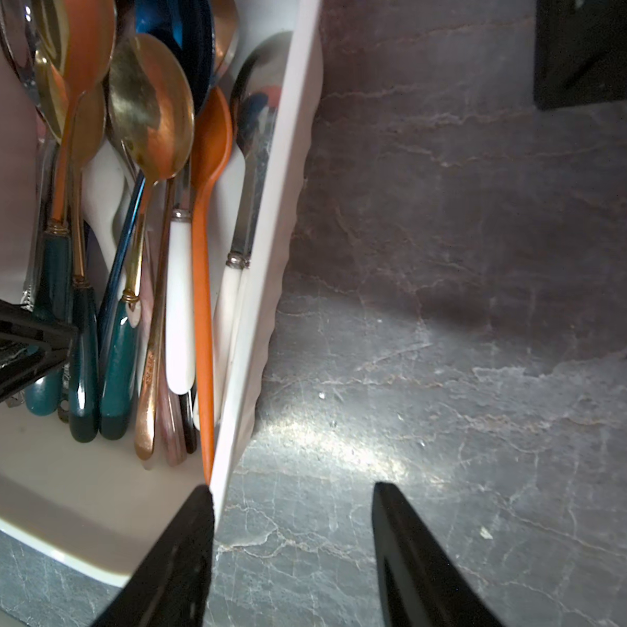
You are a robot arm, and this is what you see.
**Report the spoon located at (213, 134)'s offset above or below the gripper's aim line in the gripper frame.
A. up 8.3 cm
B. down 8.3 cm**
A.

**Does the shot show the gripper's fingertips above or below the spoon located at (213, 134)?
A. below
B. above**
A.

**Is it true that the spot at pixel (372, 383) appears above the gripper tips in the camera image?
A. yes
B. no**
A.

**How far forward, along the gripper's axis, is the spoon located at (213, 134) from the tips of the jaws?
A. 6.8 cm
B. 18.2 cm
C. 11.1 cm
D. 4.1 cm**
C.

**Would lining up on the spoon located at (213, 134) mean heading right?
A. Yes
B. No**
B.

